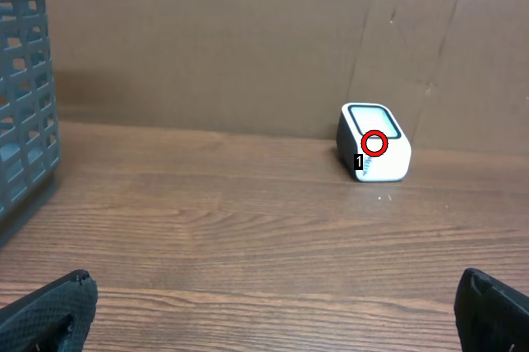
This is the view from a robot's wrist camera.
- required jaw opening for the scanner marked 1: 120 mm
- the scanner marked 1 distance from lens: 477 mm
